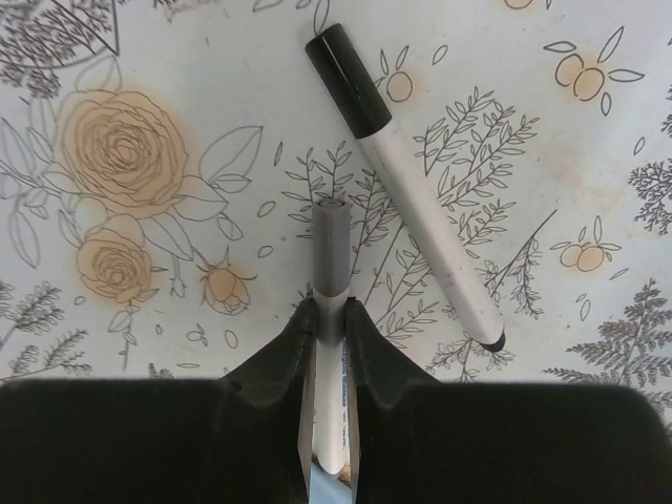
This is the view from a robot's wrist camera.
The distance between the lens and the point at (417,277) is 5.9in.
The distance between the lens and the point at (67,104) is 4.9in.
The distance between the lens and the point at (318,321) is 5.7in.
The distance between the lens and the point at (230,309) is 6.0in.
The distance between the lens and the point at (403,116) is 5.0in.
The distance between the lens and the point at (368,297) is 6.0in.
